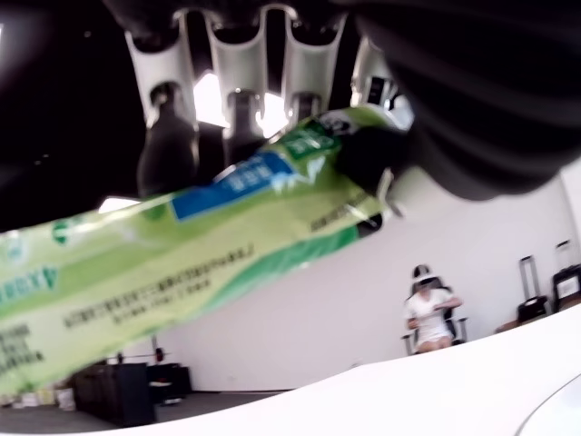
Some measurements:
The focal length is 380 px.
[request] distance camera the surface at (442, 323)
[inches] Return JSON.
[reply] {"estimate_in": 110.9}
